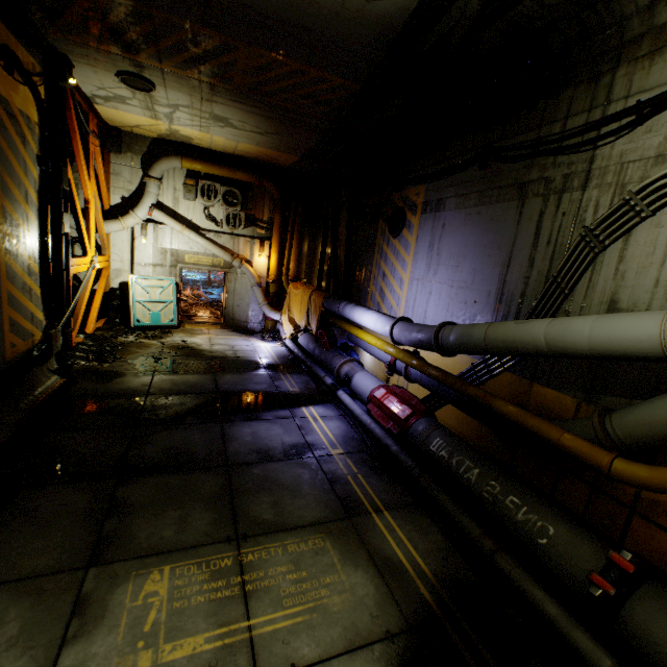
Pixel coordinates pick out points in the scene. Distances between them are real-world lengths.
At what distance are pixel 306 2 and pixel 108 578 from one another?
786 cm

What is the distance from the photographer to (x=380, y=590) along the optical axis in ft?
11.9

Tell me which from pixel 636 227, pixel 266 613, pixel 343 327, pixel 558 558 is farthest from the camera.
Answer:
pixel 343 327

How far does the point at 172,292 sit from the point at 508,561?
1355cm

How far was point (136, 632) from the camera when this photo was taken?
294cm

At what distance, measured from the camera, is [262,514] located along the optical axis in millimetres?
4477

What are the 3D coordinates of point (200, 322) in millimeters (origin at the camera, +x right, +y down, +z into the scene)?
(-5983, -493, 15016)

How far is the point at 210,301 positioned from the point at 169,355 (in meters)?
10.1

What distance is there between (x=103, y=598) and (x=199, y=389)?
5.24 metres

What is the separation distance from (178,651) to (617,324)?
504cm

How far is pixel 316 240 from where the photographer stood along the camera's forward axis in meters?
15.6

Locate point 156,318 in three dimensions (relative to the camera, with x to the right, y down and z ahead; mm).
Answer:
(-6898, -590, 13023)

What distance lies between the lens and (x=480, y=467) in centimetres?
495

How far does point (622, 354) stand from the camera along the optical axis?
333 cm

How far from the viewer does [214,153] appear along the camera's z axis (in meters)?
13.4

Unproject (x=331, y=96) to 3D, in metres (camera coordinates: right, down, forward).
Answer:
(-0.04, -5.47, 7.70)

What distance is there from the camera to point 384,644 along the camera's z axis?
3.11 metres

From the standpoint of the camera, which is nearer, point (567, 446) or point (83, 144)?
point (567, 446)

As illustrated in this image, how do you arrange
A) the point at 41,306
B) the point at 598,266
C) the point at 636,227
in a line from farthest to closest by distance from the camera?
the point at 41,306 → the point at 598,266 → the point at 636,227

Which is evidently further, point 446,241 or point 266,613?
point 446,241

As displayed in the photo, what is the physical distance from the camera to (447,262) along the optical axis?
736 centimetres

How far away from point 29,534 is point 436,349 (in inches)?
232

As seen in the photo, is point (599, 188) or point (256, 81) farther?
point (256, 81)
